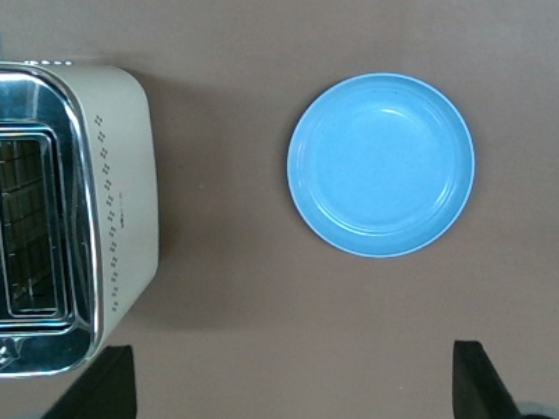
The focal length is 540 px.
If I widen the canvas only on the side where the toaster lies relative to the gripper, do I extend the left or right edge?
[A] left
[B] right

[A]

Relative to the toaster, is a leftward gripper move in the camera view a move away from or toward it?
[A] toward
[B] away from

[A]

